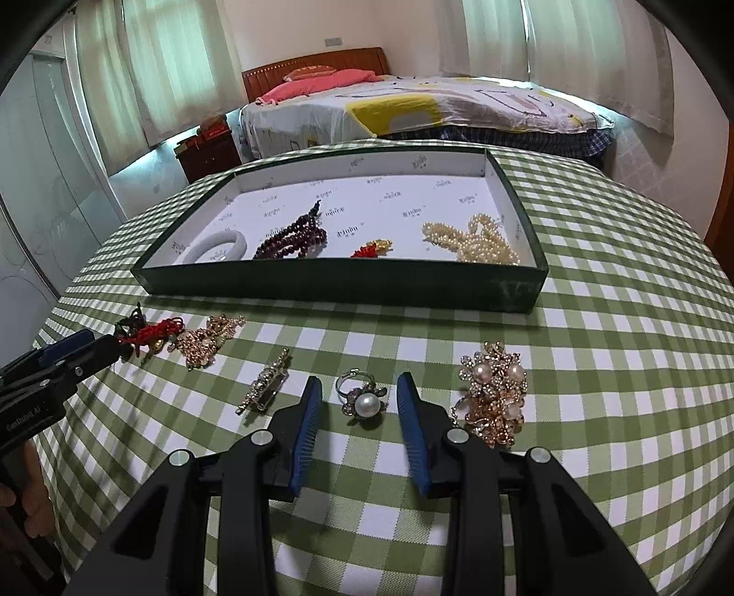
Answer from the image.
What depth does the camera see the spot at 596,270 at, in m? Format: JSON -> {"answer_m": 0.156}
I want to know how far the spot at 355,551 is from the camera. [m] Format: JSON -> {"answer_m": 0.083}
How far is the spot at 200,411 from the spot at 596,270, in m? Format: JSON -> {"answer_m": 0.291}
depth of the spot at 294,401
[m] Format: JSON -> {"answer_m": 0.135}
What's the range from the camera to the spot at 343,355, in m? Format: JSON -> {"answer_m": 0.149}
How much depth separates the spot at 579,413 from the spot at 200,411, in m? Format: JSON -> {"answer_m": 0.038}
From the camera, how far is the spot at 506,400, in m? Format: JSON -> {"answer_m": 0.103}
